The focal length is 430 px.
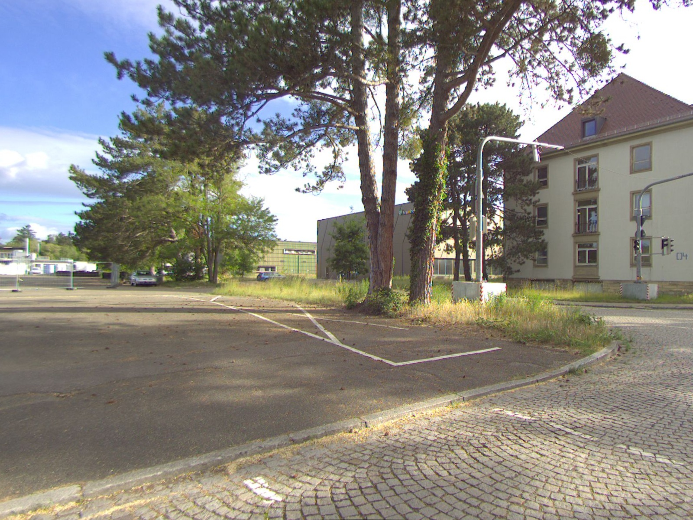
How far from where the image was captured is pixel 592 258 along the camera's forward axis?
38.6m

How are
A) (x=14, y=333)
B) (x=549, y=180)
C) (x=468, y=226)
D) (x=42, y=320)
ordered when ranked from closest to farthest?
(x=14, y=333) < (x=42, y=320) < (x=468, y=226) < (x=549, y=180)

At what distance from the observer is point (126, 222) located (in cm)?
4537

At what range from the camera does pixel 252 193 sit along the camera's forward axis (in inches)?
1575

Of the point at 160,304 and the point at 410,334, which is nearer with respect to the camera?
the point at 410,334

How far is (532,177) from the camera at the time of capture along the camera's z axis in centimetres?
3958

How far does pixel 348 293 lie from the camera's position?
14.1 meters

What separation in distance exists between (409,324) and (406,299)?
10.7 feet

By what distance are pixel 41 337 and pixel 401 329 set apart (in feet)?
23.1

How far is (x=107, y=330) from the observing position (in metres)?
8.98

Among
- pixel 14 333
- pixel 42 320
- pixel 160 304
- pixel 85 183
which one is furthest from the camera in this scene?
pixel 85 183

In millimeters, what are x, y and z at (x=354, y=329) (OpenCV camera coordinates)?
(203, 1503, 9604)

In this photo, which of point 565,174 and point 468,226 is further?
point 565,174

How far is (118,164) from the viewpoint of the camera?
43.5m

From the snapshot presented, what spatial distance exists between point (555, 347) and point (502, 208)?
3171 cm

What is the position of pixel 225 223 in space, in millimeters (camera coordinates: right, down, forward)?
(-11220, -3254, 40116)

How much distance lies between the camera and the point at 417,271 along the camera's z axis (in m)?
13.5

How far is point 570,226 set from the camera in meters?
36.4

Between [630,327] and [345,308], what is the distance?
815 centimetres

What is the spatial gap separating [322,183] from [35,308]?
11456mm

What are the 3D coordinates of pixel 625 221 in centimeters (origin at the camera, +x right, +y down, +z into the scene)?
(2192, -290, 3264)

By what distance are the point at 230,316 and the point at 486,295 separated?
8199mm

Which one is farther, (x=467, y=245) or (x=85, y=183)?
(x=85, y=183)
